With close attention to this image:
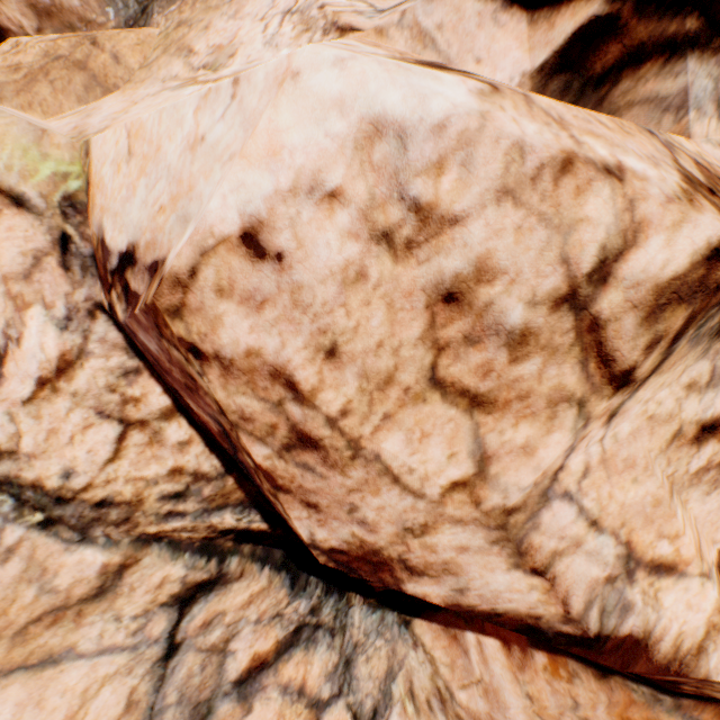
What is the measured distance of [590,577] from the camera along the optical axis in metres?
4.30

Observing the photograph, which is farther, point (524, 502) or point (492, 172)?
point (524, 502)

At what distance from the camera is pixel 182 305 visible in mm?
3453

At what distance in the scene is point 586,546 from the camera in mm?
4230

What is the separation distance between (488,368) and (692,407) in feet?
8.92

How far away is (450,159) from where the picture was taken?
299cm

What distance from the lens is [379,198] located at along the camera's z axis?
3102 mm

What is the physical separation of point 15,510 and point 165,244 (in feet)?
16.5

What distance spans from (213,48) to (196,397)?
6.48 m

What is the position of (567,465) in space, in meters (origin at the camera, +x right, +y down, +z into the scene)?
(2.33, 1.18, 4.04)

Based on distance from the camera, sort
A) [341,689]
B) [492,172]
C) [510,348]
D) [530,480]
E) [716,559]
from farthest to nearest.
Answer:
[341,689] > [716,559] > [530,480] > [510,348] > [492,172]

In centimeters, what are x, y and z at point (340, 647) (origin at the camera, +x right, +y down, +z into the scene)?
(-48, 707, 885)

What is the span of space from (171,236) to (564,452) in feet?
16.1

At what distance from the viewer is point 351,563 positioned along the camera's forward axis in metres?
5.03

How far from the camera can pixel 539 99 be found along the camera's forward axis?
10.6 feet

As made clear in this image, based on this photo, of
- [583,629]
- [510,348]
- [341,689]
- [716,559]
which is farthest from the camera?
[341,689]

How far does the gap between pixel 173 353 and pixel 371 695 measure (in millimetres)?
10164

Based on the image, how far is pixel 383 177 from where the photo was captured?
3.06 m

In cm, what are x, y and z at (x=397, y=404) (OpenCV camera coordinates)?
(38, 45, 366)

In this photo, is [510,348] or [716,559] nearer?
[510,348]

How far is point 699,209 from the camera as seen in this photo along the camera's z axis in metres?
3.03

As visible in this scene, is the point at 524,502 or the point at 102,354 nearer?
the point at 524,502

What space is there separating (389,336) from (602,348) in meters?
1.98
